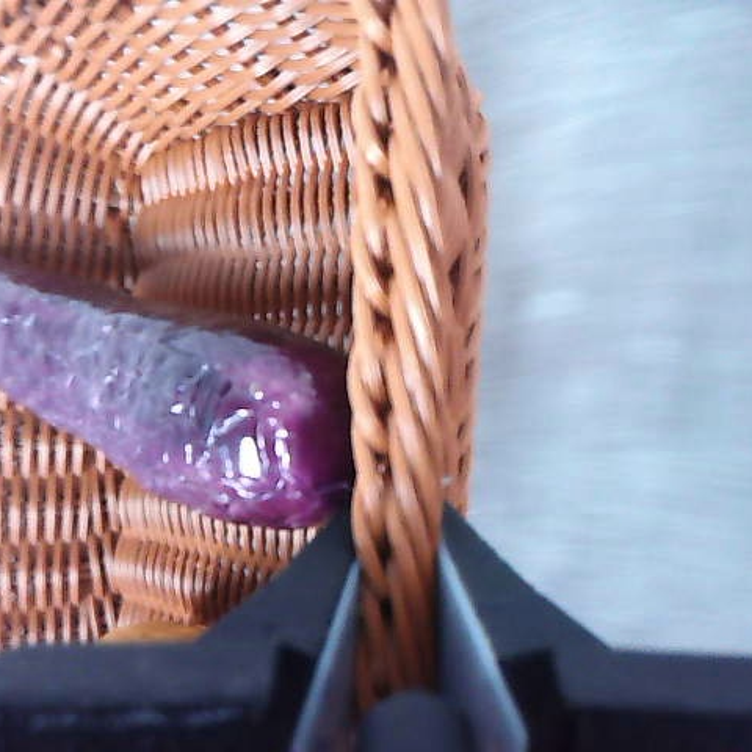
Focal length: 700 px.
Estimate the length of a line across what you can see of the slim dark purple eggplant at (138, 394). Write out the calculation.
Physical size ≈ 3.2 cm
Edge pixels: (120, 468), (161, 305)
Size in the image = √((161 - 120)² + (468 - 305)²) = 168 px
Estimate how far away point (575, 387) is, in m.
0.243
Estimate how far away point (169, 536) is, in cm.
22.0
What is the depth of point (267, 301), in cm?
20.8
